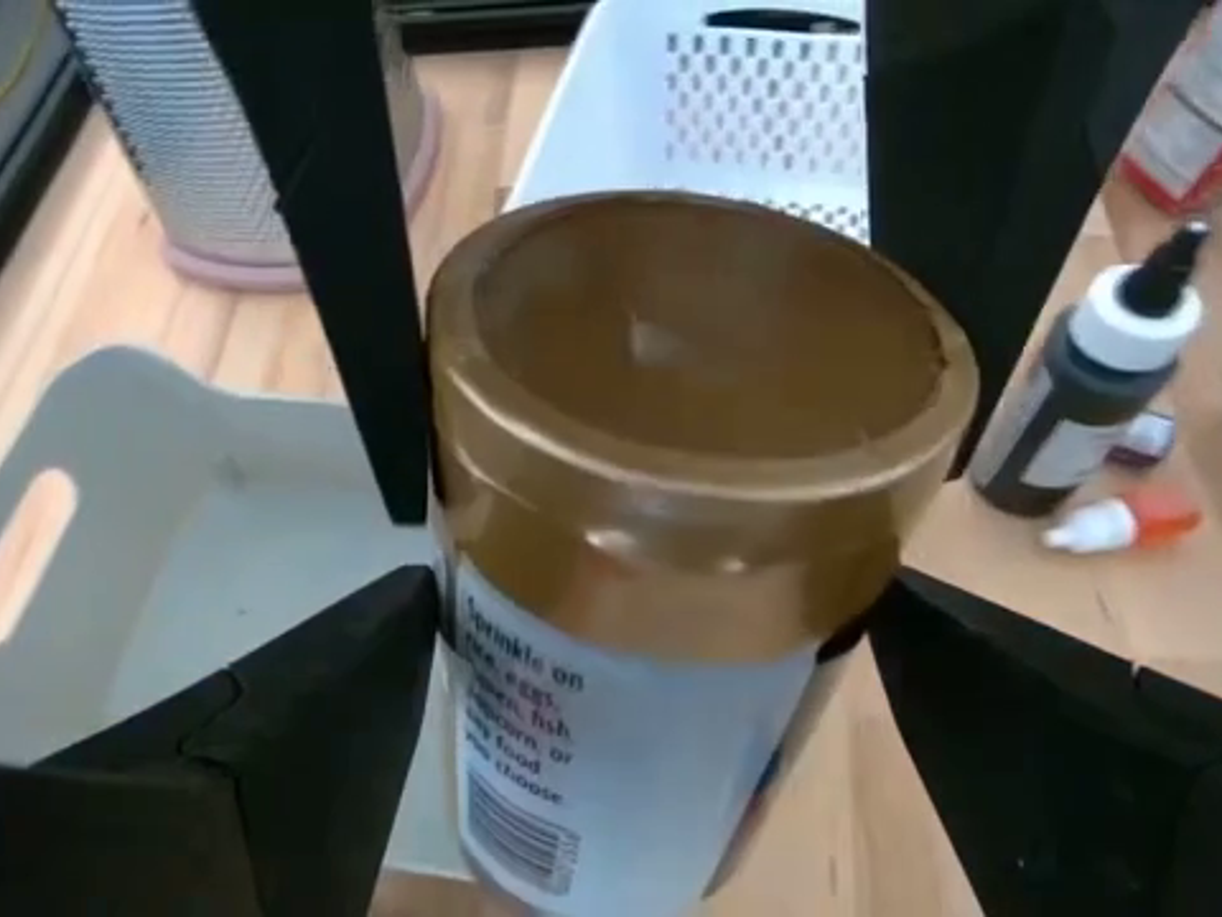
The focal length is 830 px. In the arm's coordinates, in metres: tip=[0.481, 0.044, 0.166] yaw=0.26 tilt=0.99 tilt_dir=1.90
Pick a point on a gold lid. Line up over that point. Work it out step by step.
Gold lid: pixel (691, 383)
Going straight down, the gripper lands at: (658, 609)
Error right in the image ≈ 0.006 m
Error up in the image ≈ 0.014 m
Image right, in the arm's axes = (cos(yaw), sin(yaw)) = (cos(0.26), sin(0.26)) = (0.966, 0.257)
Image up, in the arm's axes = (-sin(yaw), cos(yaw)) = (-0.257, 0.966)
Move = error right * image right + error up * image up = 0.006 * (0.966, 0.257) + 0.014 * (-0.257, 0.966) = (0.002, 0.015) m
New position = tip + move = (0.481, 0.044) + (0.002, 0.015) = (0.483, 0.059) m
Length of the move = sqrt(0.002^2 + 0.015^2) = 0.015 m
Already lined up (within 0.02 m)? 0.015 < 0.02, so yes
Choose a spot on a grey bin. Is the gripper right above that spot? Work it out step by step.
Grey bin: pixel (95, 538)
Going straight down, the gripper lands at: (658, 609)
Error right in the image ≈ -0.187 m
Error up in the image ≈ 0.093 m
Image right, in the arm's axes = (cos(yaw), sin(yaw)) = (cos(0.26), sin(0.26)) = (0.966, 0.257)
Image up, in the arm's axes = (-sin(yaw), cos(yaw)) = (-0.257, 0.966)
Move = error right * image right + error up * image up = -0.187 * (0.966, 0.257) + 0.093 * (-0.257, 0.966) = (-0.205, 0.042) m
New position = tip + move = (0.481, 0.044) + (-0.205, 0.042) = (0.276, 0.086) m
Length of the move = sqrt((-0.205)^2 + 0.042^2) = 0.209 m
Lined up (within 0.02 m)? 0.209 >= 0.02, so no
